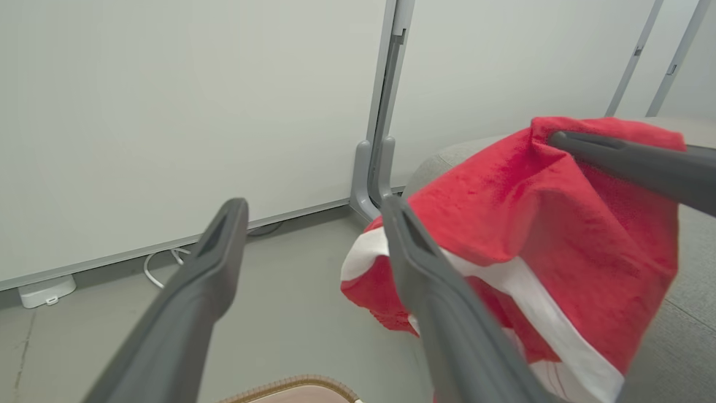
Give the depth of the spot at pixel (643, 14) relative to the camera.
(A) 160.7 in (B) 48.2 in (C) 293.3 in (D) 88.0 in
(B) 48.2 in

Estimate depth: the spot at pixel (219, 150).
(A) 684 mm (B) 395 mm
(A) 684 mm

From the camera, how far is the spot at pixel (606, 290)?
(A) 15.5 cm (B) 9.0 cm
(A) 15.5 cm

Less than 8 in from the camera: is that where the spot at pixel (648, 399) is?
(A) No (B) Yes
(A) No

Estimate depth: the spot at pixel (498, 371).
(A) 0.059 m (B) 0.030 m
(A) 0.059 m

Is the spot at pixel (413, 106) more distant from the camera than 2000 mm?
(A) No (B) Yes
(A) No

